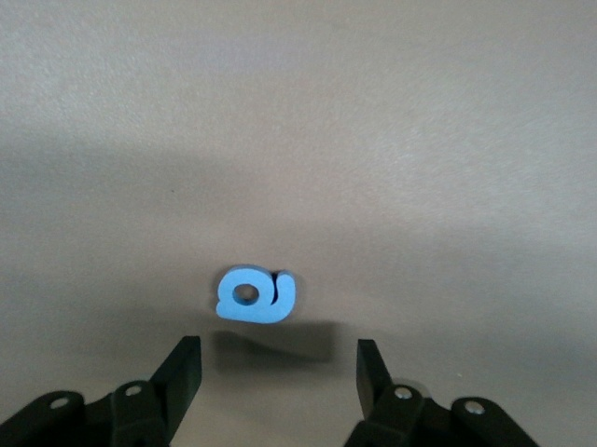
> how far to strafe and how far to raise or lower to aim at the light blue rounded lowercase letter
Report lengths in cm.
Left by 0.2 cm; up by 3.0 cm.
